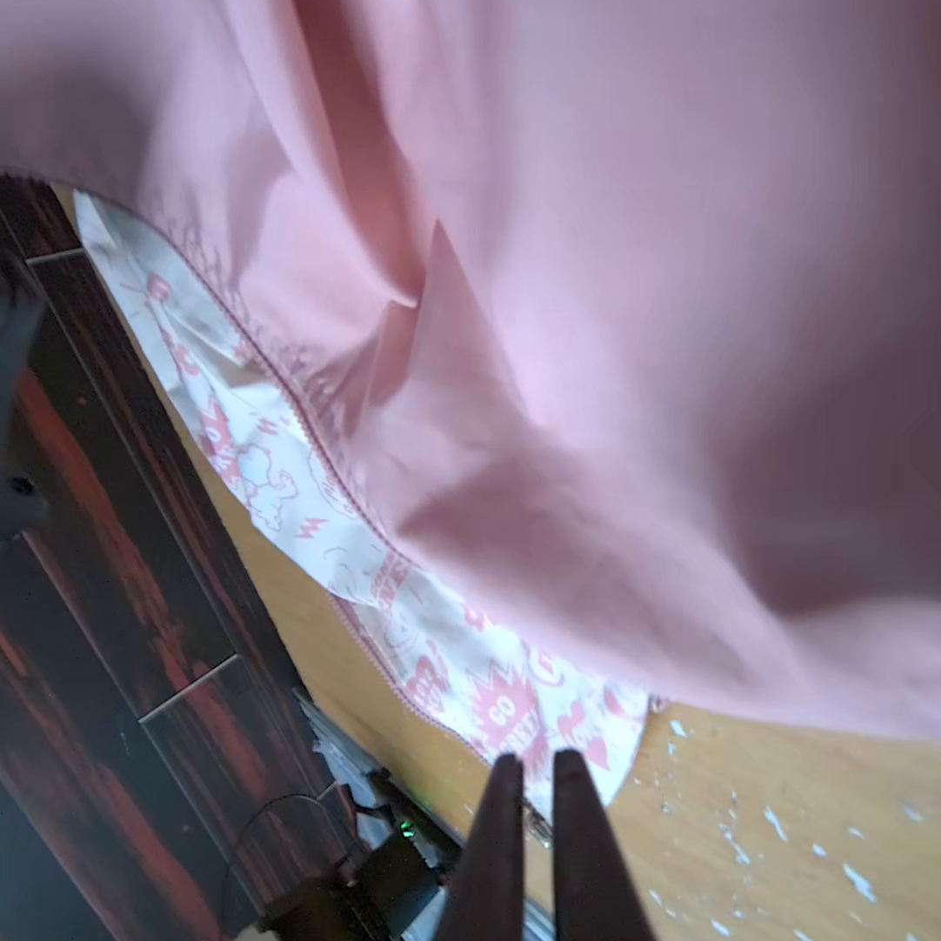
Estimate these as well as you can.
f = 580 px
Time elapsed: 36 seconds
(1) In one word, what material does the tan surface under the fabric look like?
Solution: Wood
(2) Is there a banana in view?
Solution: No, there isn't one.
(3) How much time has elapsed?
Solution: 36 seconds
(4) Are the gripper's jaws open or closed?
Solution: Slightly open
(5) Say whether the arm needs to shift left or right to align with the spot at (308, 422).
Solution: left
